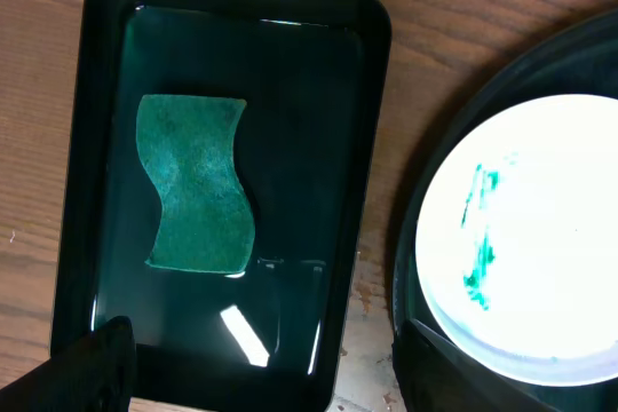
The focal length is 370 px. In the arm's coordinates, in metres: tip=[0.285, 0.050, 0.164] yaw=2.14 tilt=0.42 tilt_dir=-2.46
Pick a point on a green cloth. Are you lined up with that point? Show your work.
Green cloth: at (196, 182)
Going straight down, the gripper lands at: (275, 243)
Gap right in the image: about -0.052 m
Gap up in the image: about 0.043 m
Image right, in the arm's axes = (cos(yaw), sin(yaw)) = (cos(2.14), sin(2.14)) = (-0.539, 0.842)
Image up, in the arm's axes = (-sin(yaw), cos(yaw)) = (-0.842, -0.539)
Move = gap right * image right + gap up * image up = -0.052 * (-0.539, 0.842) + 0.043 * (-0.842, -0.539) = (-0.008, -0.067) m
Goal = tip + move = (0.285, 0.050) + (-0.008, -0.067) = (0.277, -0.017) m
Length of the move = sqrt((-0.008)^2 + (-0.067)^2) = 0.067 m
Lined up (within 0.02 m)? 0.067 >= 0.02, so no
